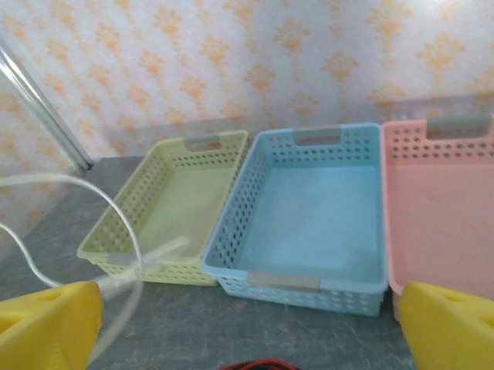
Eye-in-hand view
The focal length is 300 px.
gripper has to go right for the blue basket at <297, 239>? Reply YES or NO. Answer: YES
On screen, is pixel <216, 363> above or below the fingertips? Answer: below
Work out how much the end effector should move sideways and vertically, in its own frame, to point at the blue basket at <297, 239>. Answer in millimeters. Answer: 70 right; 201 down
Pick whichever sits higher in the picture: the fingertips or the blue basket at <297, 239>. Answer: the blue basket at <297, 239>
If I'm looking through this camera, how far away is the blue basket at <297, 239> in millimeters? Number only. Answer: 450
